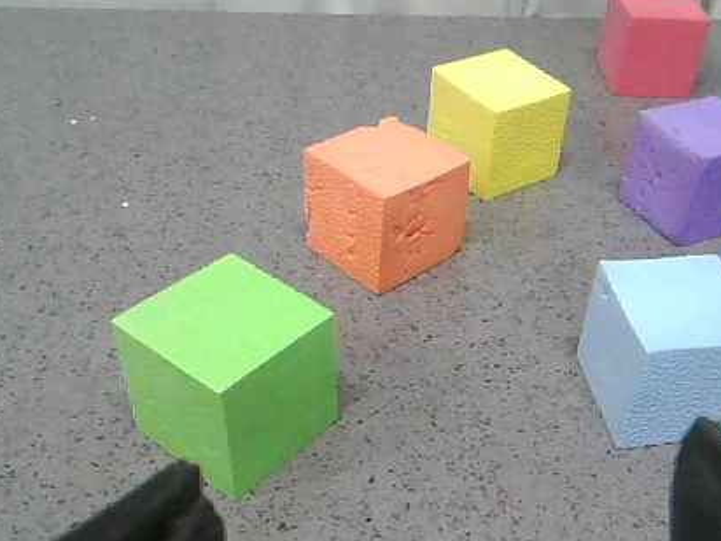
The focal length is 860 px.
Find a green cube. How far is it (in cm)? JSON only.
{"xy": [230, 351], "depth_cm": 32.1}
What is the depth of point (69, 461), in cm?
35.3
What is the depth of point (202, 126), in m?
0.562
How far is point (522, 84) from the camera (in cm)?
51.2
